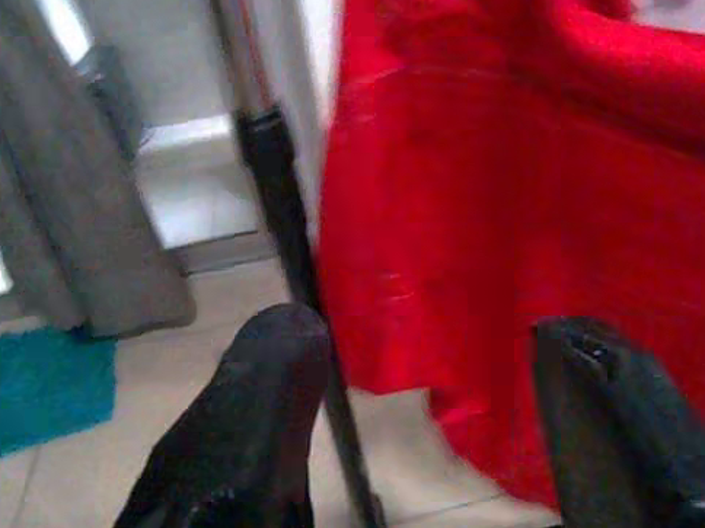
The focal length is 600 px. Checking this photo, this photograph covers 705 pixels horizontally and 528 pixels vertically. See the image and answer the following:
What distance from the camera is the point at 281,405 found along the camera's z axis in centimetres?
7.1

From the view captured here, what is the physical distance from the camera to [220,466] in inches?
2.44

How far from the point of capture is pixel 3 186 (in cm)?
96.9

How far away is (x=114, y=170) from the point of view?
103.2 centimetres

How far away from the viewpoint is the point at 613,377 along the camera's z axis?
0.240 ft

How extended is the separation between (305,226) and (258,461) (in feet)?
0.89

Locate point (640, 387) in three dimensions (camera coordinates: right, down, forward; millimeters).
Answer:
(35, 15, 69)

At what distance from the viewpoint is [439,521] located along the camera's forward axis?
87.0 centimetres

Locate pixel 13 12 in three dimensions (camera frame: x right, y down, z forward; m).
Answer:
(-0.480, -0.357, 0.877)

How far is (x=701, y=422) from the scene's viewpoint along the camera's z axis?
0.06 metres

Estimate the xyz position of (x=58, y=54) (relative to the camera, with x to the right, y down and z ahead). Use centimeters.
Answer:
(-44.8, -32.0, 94.0)

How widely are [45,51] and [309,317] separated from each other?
1.00 metres

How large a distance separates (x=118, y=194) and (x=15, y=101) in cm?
20.5

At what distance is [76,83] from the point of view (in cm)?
96.1

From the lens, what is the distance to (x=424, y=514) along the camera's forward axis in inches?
34.70
